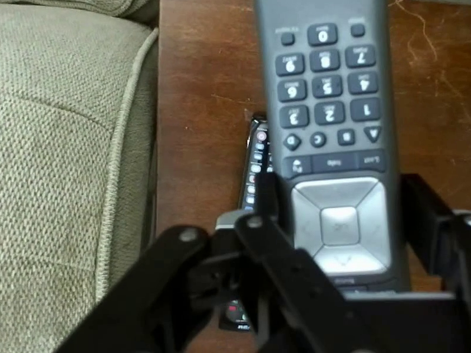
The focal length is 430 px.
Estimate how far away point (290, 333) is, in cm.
8.4
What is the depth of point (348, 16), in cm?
15.8
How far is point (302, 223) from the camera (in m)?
0.158
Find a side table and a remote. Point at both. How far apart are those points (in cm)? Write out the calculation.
Side table: at (211, 47), depth ~ 38.6 cm
Remote: at (329, 76), depth ~ 15.8 cm
Difference in the image plane ~ 9.2 cm
Depth difference = 38.6 - 15.8 = 22.8 cm
Distance = sqrt(difference in the image plane**2 + depth difference**2) = sqrt(9.2**2 + 22.8**2) = 24.6 cm
